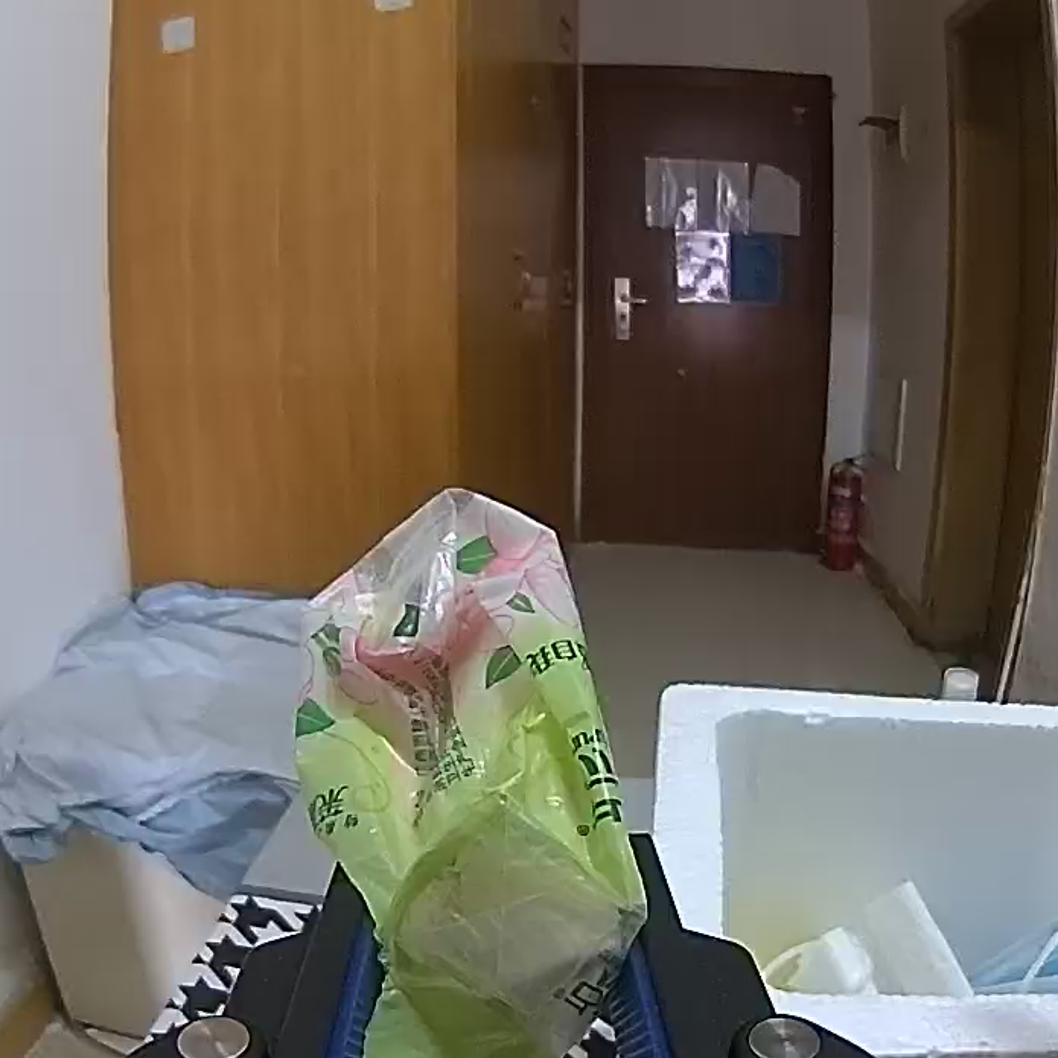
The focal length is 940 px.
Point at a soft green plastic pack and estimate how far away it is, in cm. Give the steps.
Location: (474, 780)
Endpoints: (315, 833), (616, 779)
Size in pixels = √((616 - 315)² + (833 - 779)²) = 306 px
Real size ≈ 3.7 cm
Depth = focal length × real size / size in pixels = 940 × 3.7 / 306 = 11.4 cm
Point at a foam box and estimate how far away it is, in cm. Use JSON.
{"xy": [946, 719], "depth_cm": 29.1}
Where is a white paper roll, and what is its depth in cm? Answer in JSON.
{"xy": [914, 944], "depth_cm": 28.6}
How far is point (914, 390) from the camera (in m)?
2.961
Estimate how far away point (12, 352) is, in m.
1.171
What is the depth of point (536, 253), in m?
2.311
